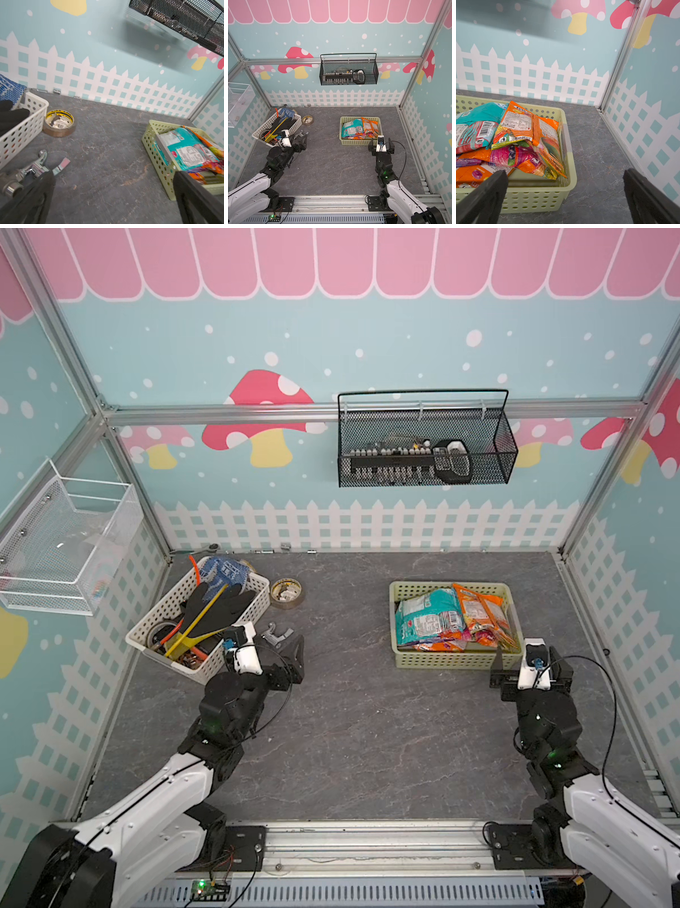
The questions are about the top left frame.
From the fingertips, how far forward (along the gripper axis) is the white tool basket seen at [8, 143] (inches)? 4.4 inches.
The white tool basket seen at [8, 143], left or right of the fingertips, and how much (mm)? Left: 185 millimetres.
